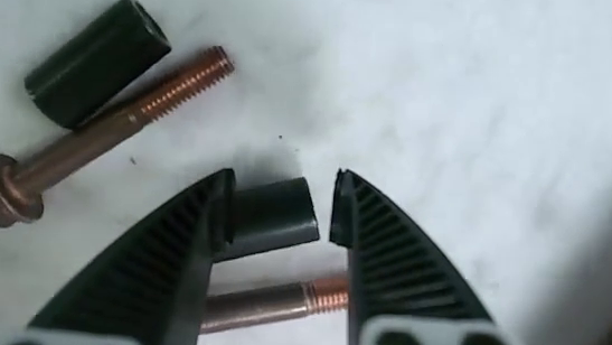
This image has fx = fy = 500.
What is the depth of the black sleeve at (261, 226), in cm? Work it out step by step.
Physical size ≈ 1.7 cm
Edges: (253, 186), (267, 251)
Apparent size = √((267 - 253)² + (251 - 186)²) = 66 px
Depth = focal length × physical size / apparent size = 500 × 1.7 / 66 = 12.9 cm
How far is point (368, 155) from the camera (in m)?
0.142
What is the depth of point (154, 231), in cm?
10.9
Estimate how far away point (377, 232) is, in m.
0.109
